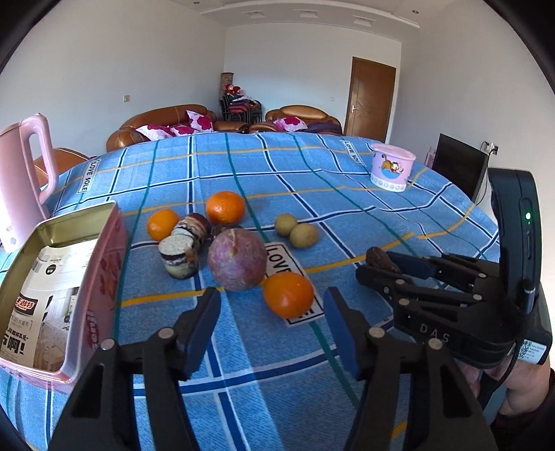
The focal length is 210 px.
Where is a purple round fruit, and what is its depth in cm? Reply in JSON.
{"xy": [238, 256], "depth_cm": 14.4}
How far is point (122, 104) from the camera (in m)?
1.711
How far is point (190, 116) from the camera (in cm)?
254.6
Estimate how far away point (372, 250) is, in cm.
17.2
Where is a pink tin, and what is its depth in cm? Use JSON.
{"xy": [392, 163], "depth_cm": 35.3}
